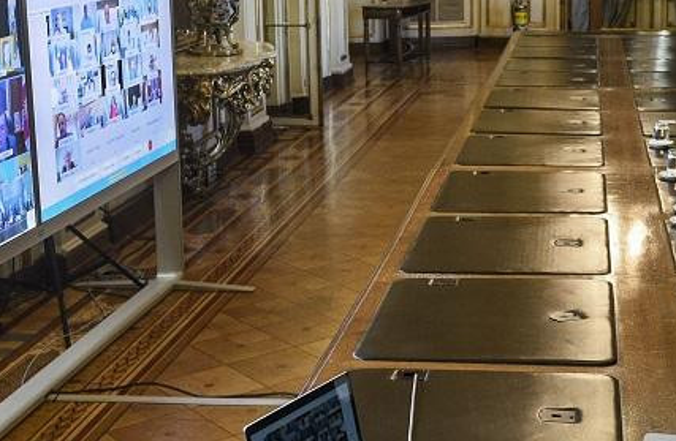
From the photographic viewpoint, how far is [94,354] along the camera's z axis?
4.60 m

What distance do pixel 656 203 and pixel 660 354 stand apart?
1.38 m

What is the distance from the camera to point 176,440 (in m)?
3.92

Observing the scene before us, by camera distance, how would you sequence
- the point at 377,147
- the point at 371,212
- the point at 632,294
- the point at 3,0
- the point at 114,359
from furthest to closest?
the point at 377,147 > the point at 371,212 > the point at 114,359 > the point at 3,0 > the point at 632,294

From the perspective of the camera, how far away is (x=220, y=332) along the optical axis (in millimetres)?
4903

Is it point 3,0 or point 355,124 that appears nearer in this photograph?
point 3,0

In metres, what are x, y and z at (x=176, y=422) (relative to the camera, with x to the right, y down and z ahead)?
(-0.51, 0.65, 4.04)

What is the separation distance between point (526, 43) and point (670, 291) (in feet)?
18.9

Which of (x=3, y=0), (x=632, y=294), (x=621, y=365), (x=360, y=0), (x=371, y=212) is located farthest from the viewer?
(x=360, y=0)

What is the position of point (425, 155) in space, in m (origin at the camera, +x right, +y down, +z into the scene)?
(0.60, -0.45, 8.25)

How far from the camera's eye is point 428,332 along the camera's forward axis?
2.75m

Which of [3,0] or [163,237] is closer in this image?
[3,0]

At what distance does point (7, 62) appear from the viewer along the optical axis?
3.86 meters

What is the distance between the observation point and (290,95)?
943 centimetres

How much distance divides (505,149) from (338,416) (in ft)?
9.68

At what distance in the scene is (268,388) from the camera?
4323 mm

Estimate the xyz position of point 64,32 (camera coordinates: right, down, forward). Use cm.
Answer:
(-93, -65, 421)

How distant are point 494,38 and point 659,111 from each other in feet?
27.8

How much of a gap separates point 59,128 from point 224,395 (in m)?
1.07

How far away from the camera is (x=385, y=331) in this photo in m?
2.77

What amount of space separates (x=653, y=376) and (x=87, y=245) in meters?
3.88

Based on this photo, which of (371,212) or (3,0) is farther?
(371,212)

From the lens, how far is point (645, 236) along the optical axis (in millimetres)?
3450
